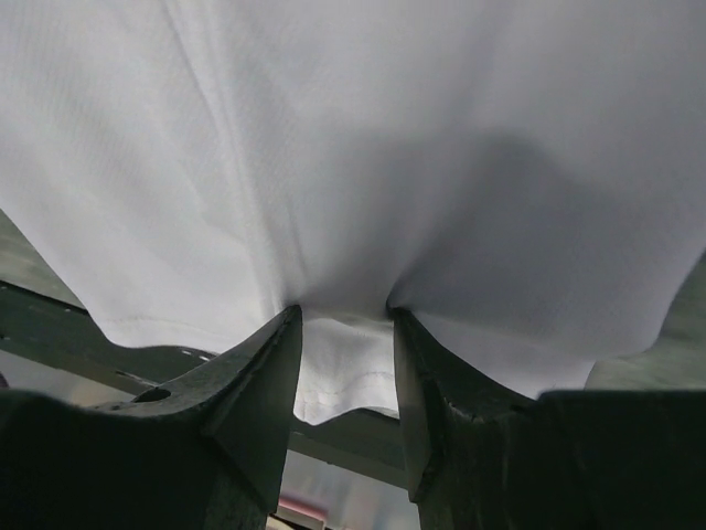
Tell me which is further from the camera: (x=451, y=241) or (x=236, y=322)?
(x=236, y=322)

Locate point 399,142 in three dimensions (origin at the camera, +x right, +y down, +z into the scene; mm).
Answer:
(9, -28, 101)

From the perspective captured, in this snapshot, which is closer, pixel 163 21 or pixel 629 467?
pixel 629 467

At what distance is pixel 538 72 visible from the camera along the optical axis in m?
0.08

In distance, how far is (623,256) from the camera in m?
0.11

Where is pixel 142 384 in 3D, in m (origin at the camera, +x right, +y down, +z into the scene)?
(-0.149, 0.083, 0.294)

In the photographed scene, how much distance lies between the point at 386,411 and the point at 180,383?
15.4cm

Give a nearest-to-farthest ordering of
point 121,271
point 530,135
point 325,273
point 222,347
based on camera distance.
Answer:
point 530,135 < point 325,273 < point 121,271 < point 222,347

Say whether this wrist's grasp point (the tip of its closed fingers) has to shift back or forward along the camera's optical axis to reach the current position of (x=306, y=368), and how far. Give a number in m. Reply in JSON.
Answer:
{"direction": "forward", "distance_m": 0.032}

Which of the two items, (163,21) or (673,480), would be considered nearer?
(673,480)

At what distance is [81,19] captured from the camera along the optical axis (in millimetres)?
100

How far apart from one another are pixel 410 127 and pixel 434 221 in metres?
0.03

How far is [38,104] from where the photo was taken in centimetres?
12.5

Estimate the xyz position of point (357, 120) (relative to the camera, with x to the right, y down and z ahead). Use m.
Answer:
(-0.001, -0.033, 0.100)

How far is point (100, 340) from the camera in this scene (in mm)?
262

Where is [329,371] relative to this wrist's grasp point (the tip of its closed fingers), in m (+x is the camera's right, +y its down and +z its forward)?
(-0.008, 0.027, 0.032)

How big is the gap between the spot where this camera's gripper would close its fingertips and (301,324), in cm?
1.6

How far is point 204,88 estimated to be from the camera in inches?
4.13

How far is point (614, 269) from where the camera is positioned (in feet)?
0.36

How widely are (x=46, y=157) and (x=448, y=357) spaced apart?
0.458 ft

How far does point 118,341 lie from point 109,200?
0.314 ft

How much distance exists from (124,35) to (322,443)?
255 millimetres

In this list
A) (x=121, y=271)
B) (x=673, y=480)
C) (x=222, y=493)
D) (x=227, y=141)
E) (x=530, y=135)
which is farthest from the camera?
(x=121, y=271)

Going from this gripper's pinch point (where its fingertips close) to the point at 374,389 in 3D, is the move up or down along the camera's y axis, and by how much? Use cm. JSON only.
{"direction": "down", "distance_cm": 3.5}

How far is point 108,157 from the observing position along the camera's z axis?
132mm

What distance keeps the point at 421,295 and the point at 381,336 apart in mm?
32

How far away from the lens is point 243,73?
0.10 meters
